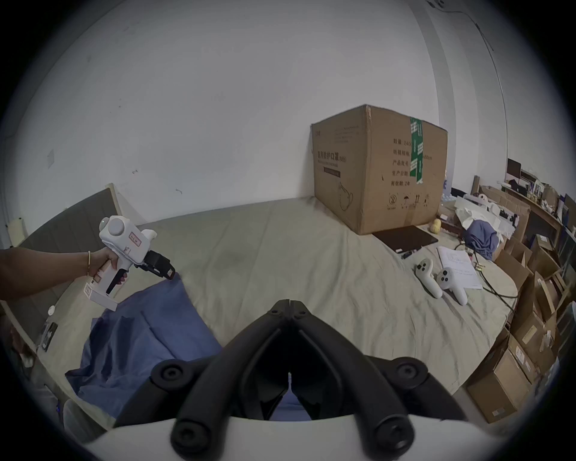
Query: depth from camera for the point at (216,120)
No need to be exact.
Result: 845 millimeters
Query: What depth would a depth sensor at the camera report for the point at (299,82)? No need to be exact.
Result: 808 millimeters
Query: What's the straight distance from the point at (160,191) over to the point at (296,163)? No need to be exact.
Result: 961 millimeters
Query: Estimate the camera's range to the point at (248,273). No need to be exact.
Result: 478 millimeters
